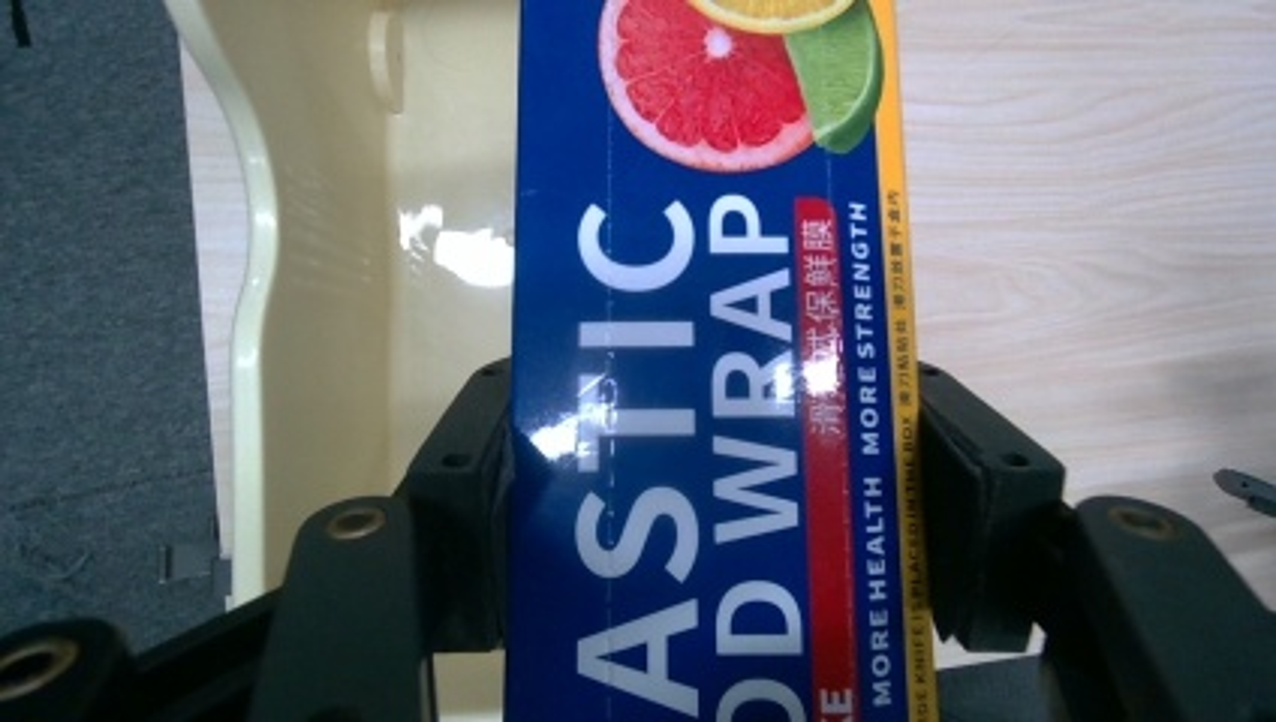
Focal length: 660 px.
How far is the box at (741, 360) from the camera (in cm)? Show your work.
Actual span ≈ 5.3 cm
Edges: (513, 360), (916, 360)
Span in pixels = 916 − 513 = 403 px
Distance = focal length × actual span ÷ span in pixels = 660 × 5.3 ÷ 403 = 8.7 cm
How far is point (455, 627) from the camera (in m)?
0.08
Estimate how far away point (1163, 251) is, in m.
0.45
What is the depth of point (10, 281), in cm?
91.0
